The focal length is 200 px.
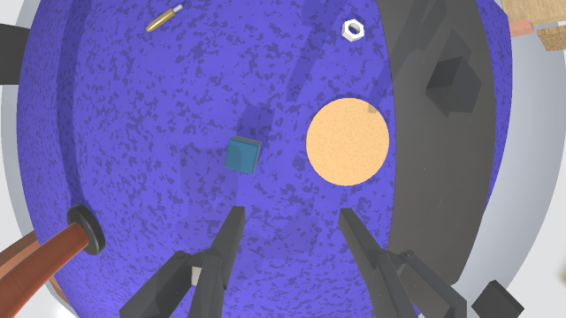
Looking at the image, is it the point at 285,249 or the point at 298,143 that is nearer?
the point at 298,143

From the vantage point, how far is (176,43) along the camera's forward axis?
16.7 cm

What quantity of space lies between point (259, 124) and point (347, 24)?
12.9 centimetres

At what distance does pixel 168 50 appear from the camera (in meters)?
0.168

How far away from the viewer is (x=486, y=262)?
1.195 meters

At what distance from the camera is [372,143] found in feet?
0.614

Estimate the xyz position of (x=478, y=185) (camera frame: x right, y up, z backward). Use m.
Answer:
(0.293, -0.039, -0.204)

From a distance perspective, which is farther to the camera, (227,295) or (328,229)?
(227,295)

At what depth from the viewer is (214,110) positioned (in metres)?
0.183

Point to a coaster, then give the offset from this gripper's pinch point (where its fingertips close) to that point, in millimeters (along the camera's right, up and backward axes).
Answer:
(347, 141), offset (54, 55, -56)

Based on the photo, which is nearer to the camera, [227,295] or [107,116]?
[107,116]

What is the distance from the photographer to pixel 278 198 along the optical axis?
0.665 ft

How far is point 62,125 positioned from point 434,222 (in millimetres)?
570

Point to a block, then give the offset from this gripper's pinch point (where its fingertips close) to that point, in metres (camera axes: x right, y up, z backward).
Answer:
[242,154], offset (-0.040, 0.042, -0.036)

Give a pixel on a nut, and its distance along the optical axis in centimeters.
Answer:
(354, 26), 16.1 centimeters

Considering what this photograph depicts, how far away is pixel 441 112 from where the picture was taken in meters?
0.183

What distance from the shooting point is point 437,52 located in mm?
167

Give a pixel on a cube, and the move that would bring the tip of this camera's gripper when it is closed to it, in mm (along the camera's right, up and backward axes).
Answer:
(455, 85), offset (157, 108, -6)

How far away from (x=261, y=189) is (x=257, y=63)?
12.3 centimetres

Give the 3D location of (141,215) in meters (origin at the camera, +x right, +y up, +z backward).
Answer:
(-0.181, -0.073, -0.209)

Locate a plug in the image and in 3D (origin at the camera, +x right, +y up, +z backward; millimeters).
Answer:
[163,18], at (-126, 147, -152)

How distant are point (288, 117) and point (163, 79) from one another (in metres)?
0.138
